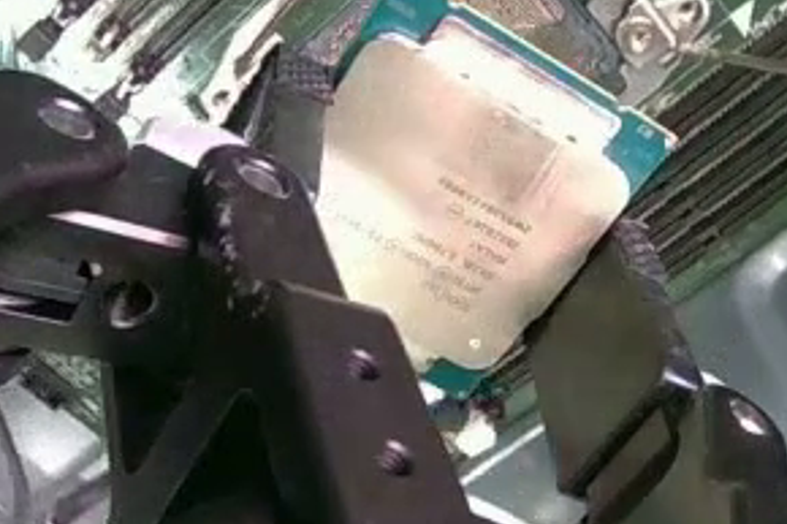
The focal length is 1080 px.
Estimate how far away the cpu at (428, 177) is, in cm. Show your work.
Physical span: about 4.3 cm
Edge pixels: (324, 109), (574, 273)
Apparent span = sqrt((574 - 324)^2 + (273 - 109)^2) = 299 px
Depth = focal length * physical span / apparent span = 1080 * 4.3 / 299 = 15.5 cm
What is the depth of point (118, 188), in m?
0.11
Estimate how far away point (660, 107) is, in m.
0.26
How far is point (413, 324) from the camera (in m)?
0.16
